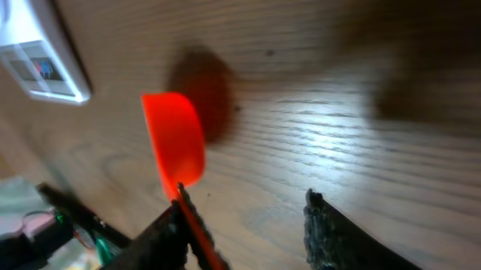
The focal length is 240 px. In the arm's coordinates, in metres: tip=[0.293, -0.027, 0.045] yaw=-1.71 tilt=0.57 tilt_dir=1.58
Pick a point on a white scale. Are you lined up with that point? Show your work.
White scale: at (37, 57)
Going straight down, the gripper lands at: (296, 150)
Error right in the picture ~ -0.254 m
Error up in the picture ~ 0.029 m
Picture right, in the arm's axes = (cos(yaw), sin(yaw)) = (cos(-1.71), sin(-1.71)) = (-0.139, -0.990)
Picture up, in the arm's axes = (-sin(yaw), cos(yaw)) = (0.990, -0.139)
Move = error right * picture right + error up * picture up = -0.254 * (-0.139, -0.990) + 0.029 * (0.990, -0.139) = (0.064, 0.247) m
Target = tip + move = (0.293, -0.027) + (0.064, 0.247) = (0.357, 0.220) m
Distance to move = sqrt(0.064**2 + 0.247**2) = 0.255 m
Lined up (within 0.02 m)? 0.255 >= 0.02, so no
